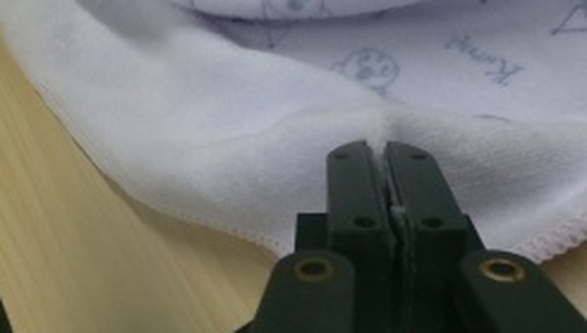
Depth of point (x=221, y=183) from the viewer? The distance from the camera to point (x=221, y=183) is 135 mm.
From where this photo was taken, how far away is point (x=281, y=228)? Point (x=281, y=228) sits 131 mm from the camera.
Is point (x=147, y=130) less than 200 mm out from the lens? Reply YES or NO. YES
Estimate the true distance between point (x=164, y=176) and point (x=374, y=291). Taking depth into account, point (x=164, y=176) and point (x=374, y=291) are 93 mm apart.
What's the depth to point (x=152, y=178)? In this image, the depth of point (x=152, y=178) is roughly 164 mm.
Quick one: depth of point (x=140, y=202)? In camera coordinates, point (x=140, y=202) has a depth of 183 mm.
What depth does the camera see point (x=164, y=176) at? The distance between the lens and point (x=164, y=176) is 155 mm.
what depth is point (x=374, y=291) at The camera is separated from point (x=374, y=291) by 77 mm.
